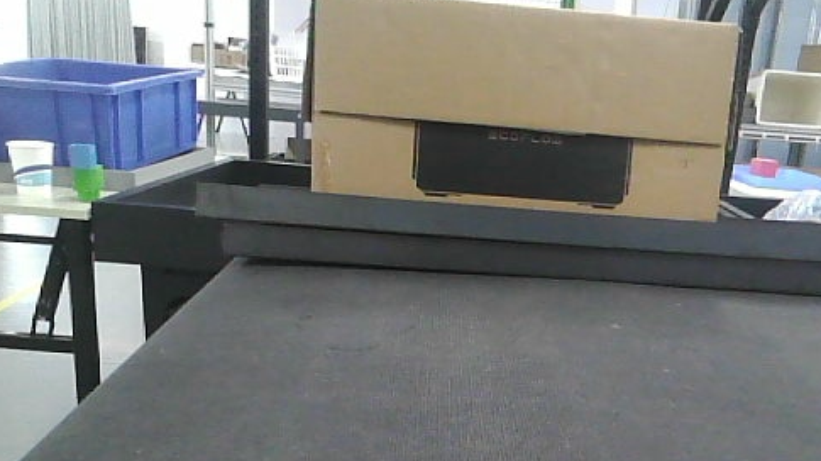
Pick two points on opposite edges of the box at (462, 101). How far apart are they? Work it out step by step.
Actual size ≈ 47.7 cm
Edges: (314, 88), (727, 126)
Apparent size = √((727 - 314)² + (126 - 88)²) = 415 px
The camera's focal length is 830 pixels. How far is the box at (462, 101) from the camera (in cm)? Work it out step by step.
Depth = focal length × actual size / apparent size = 830 × 47.7 / 415 = 95.4 cm
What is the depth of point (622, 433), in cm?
57.5
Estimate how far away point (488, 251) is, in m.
0.922
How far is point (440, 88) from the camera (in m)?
0.963
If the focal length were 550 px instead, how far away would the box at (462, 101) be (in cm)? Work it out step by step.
Depth = focal length × actual size / apparent size = 550 × 47.7 / 415 = 63.2 cm
